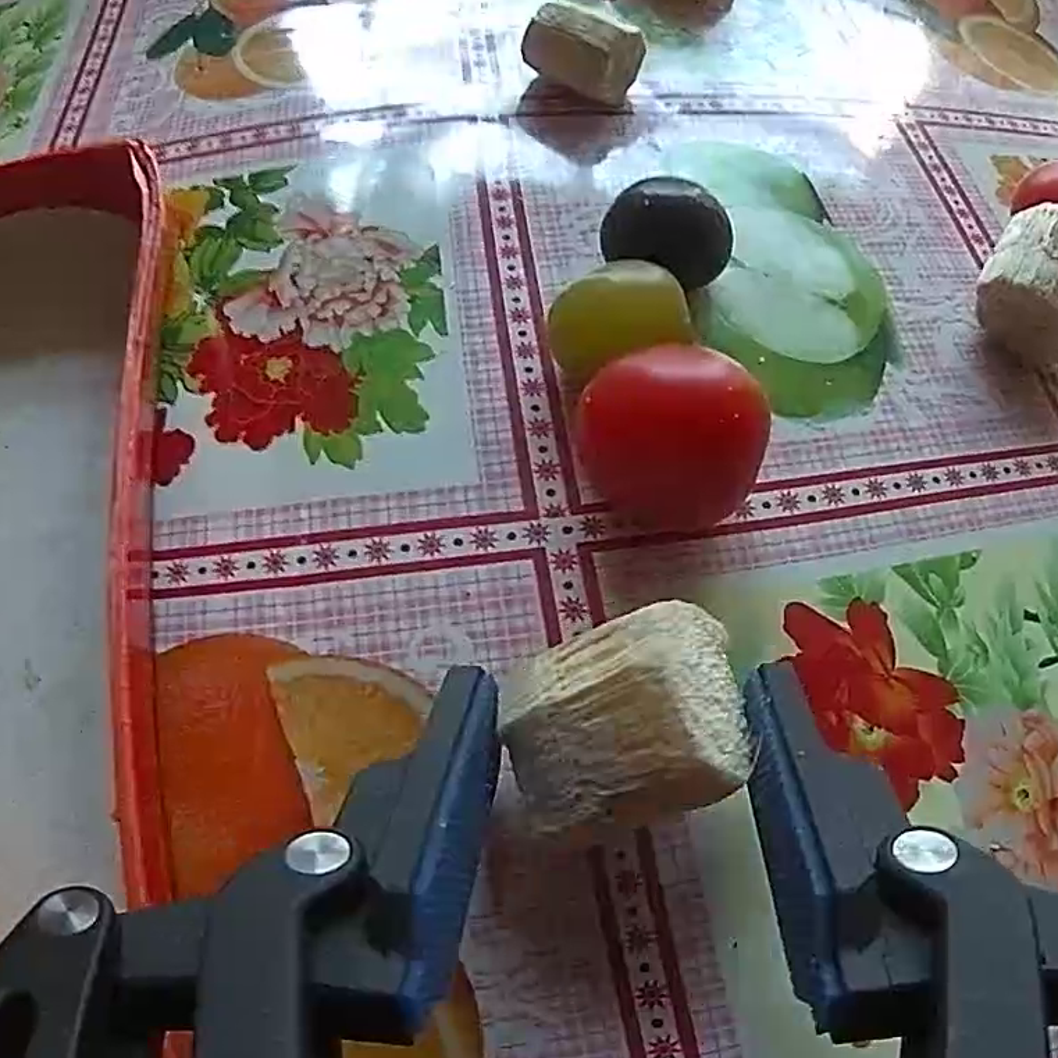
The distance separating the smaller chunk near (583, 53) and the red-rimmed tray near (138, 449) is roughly 0.145 meters.
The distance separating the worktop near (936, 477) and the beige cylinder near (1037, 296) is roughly 0.048 meters.
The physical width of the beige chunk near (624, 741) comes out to 0.032 meters.
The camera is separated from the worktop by 0.168 meters.
